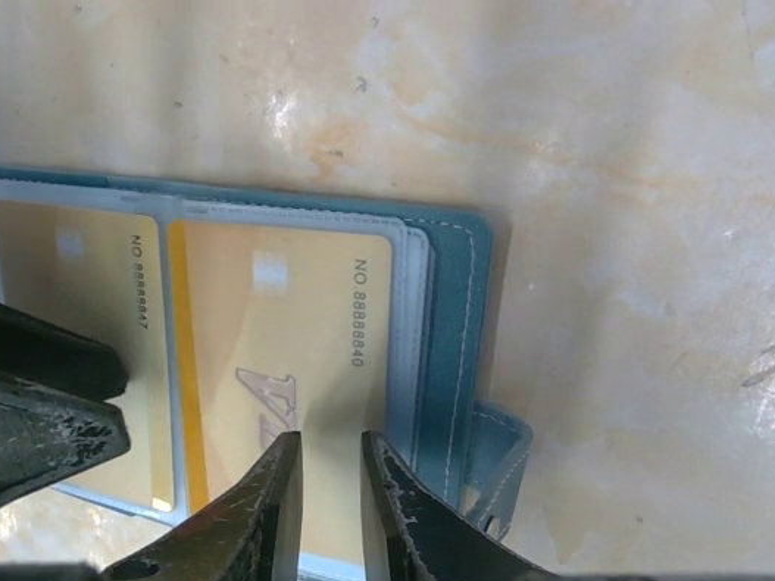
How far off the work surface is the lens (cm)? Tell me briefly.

The camera is 13.4 cm above the work surface.

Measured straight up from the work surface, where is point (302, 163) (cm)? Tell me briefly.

Measured up from the work surface, point (302, 163) is at 0.0 cm.

